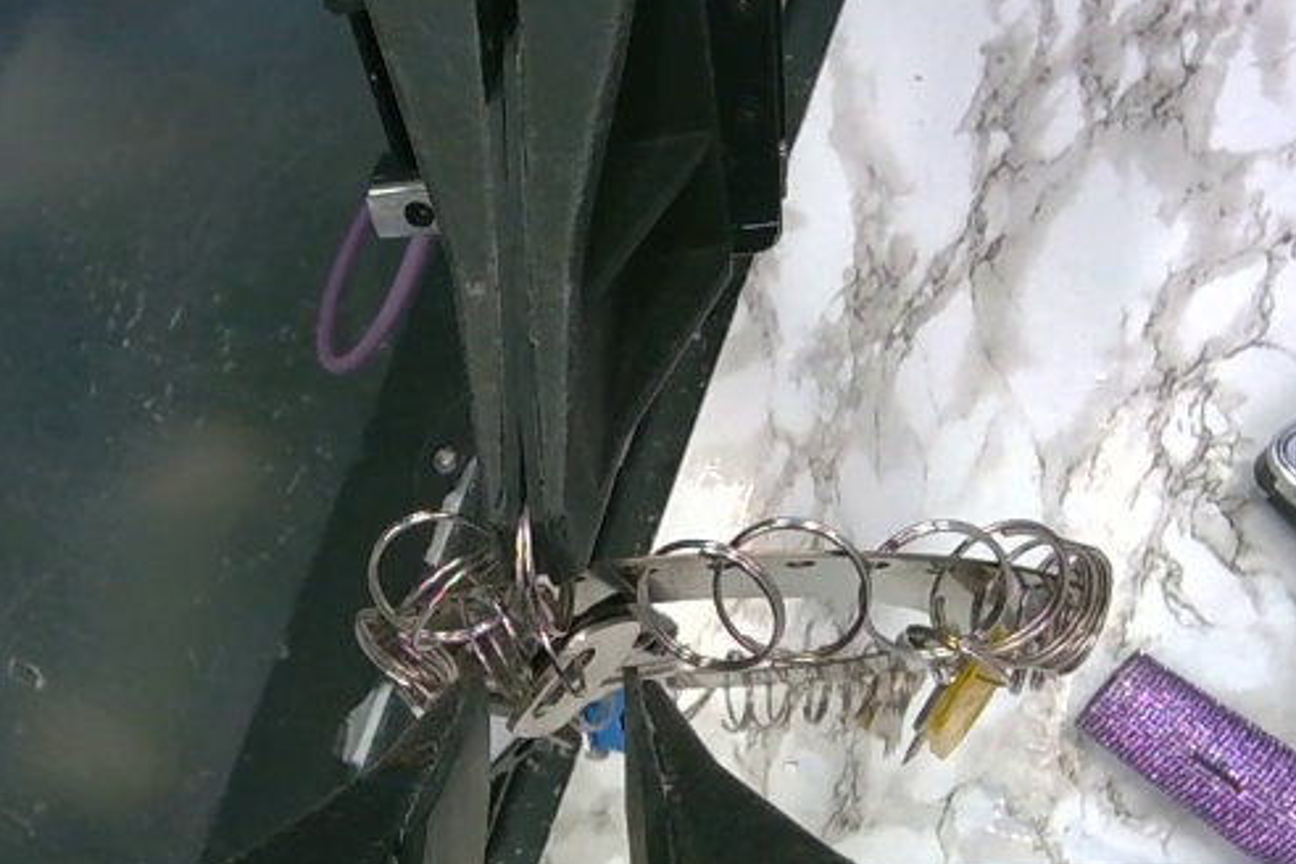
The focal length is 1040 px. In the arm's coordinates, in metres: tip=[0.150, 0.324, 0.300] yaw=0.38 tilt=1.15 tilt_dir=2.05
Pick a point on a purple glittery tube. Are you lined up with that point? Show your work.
Purple glittery tube: pixel (1207, 757)
Spot straight below the gripper: (554, 703)
Offset right in the picture ≈ 0.160 m
Offset up in the picture ≈ 0.007 m, ignoring height (the point only appears below the landing spot because of the viewpoint)
Picture right, in the arm's axes = (cos(yaw), sin(yaw)) = (cos(0.38), sin(0.38)) = (0.929, 0.371)
Picture up, in the arm's axes = (-sin(yaw), cos(yaw)) = (-0.371, 0.929)
Move = offset right × picture right + offset up × picture up = 0.160 × (0.929, 0.371) + 0.007 × (-0.371, 0.929) = (0.146, 0.066) m
Target = tip + move = (0.150, 0.324) + (0.146, 0.066) = (0.296, 0.390) m
Length of the move = √(0.146² + 0.066²) = 0.160 m
Lined up (within 0.02 m)? 0.160 ≥ 0.02, so no
